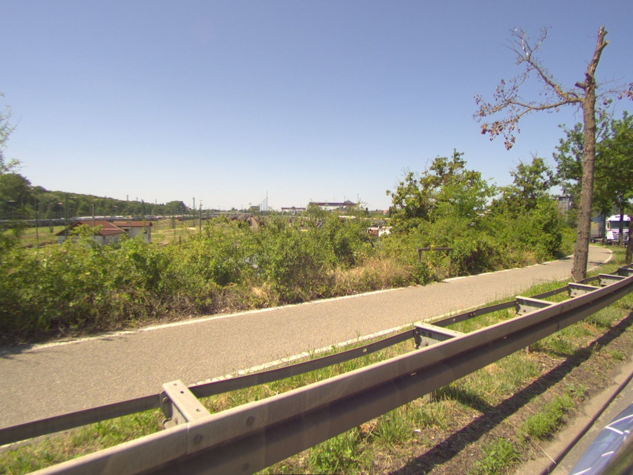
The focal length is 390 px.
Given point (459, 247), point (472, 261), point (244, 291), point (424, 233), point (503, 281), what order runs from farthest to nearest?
point (424, 233), point (472, 261), point (459, 247), point (503, 281), point (244, 291)

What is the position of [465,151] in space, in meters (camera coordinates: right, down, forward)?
(10.21, -5.66, 27.34)

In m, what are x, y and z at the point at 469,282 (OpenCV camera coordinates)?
(3.74, 1.06, 9.74)

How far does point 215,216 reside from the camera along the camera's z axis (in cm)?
707

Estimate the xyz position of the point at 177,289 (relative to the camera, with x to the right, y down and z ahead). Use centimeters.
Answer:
(-211, 76, 587)

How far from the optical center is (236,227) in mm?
6916

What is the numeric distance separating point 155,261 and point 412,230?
13410 mm

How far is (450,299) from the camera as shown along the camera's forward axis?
25.1 feet

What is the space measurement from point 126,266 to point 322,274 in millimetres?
3761

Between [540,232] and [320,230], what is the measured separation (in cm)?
1420

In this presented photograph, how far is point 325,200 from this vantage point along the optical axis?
1045 centimetres

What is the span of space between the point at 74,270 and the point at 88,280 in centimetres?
25

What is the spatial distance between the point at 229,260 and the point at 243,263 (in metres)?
0.69

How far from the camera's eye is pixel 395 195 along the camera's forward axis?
61.1 feet

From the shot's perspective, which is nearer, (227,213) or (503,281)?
(227,213)

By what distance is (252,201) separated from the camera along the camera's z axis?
7.05 m

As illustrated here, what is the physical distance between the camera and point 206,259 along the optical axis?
6365 mm

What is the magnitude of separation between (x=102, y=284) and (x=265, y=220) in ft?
9.32

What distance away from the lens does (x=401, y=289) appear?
833cm

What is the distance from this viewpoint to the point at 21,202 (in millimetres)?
4428

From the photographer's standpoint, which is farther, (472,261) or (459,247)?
(472,261)

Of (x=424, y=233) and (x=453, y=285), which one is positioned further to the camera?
(x=424, y=233)

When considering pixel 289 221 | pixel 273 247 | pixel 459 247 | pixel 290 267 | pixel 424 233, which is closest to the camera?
pixel 273 247
